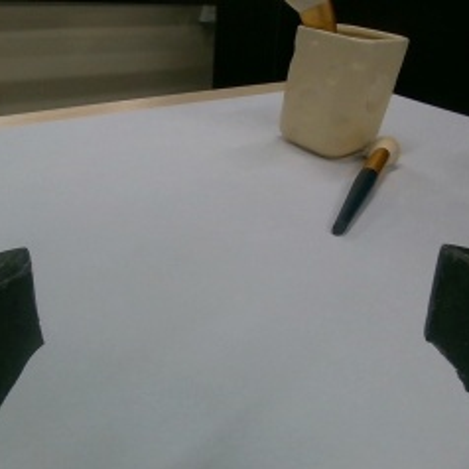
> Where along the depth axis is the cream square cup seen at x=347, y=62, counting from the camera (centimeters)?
Depth: 36.5 centimeters.
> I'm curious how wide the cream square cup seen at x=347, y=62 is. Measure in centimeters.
Around 9.4 centimeters across.
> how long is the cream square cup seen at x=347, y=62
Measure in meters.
That's around 0.138 meters.
